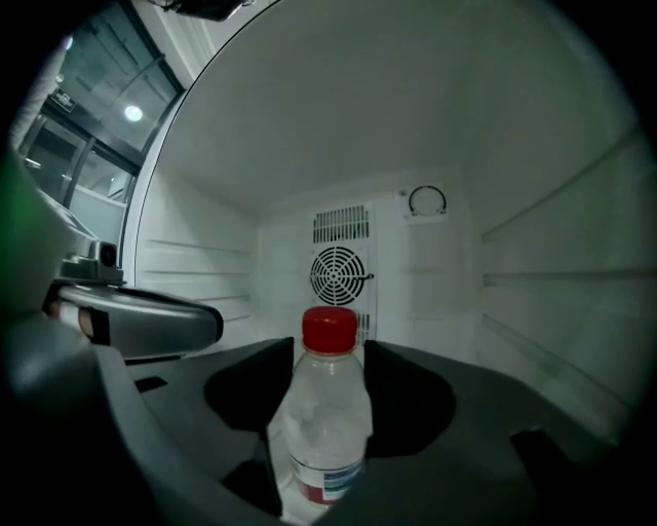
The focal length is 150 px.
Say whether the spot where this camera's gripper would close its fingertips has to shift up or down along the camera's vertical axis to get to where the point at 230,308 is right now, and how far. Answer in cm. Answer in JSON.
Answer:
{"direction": "down", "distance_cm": 2.5}

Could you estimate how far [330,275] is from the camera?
0.210 meters

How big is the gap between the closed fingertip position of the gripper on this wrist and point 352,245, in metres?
0.135

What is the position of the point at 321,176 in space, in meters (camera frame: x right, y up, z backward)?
(-0.013, 0.119, -0.192)

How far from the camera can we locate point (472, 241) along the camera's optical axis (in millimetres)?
136

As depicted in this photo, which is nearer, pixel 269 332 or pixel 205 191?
pixel 205 191

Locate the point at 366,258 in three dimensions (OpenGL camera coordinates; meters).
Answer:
(0.046, 0.008, -0.196)

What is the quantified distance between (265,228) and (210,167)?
14.9cm

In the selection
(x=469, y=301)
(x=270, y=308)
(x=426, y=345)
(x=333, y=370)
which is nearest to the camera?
(x=333, y=370)

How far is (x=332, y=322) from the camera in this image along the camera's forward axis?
0.212 feet

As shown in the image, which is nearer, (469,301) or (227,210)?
(469,301)

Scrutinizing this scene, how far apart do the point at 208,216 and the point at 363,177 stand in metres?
0.244

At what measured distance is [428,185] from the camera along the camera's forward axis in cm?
16.5

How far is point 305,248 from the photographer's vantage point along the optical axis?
9.69 inches

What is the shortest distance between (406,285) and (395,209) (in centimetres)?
9.7

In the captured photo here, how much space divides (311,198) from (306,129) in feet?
0.405

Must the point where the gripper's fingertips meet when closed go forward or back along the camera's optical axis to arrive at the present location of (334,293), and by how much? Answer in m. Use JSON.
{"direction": "forward", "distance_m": 0.101}

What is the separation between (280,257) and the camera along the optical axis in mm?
269

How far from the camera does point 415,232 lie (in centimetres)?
17.3

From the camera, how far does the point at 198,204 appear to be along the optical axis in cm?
18.7

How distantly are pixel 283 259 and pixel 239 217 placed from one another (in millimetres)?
116

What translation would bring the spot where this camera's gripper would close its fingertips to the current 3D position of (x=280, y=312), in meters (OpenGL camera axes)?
(-0.085, -0.035, -0.159)

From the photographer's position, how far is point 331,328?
0.064 m

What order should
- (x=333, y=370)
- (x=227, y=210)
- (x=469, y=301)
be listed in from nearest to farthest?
1. (x=333, y=370)
2. (x=469, y=301)
3. (x=227, y=210)

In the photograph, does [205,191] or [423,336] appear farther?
[205,191]

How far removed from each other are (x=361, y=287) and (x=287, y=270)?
0.133 m

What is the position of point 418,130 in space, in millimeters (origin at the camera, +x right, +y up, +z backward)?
(83, 127, -108)
